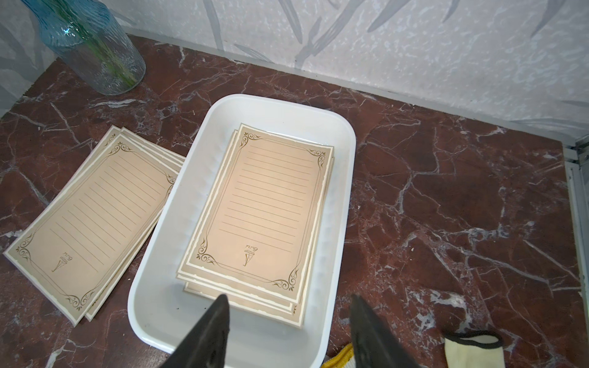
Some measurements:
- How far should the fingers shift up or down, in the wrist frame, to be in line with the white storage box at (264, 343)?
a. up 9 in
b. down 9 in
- b. down 9 in
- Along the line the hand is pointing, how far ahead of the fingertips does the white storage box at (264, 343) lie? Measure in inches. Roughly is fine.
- 4 in
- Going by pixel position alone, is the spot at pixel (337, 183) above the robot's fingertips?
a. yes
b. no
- a. yes
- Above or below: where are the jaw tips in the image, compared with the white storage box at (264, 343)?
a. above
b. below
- a. above
